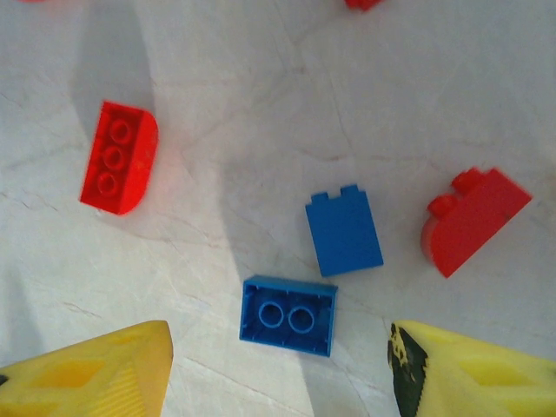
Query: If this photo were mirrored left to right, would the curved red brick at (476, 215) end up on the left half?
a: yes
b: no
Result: a: yes
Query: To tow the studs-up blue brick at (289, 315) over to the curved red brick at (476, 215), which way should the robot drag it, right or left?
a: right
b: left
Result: a: right
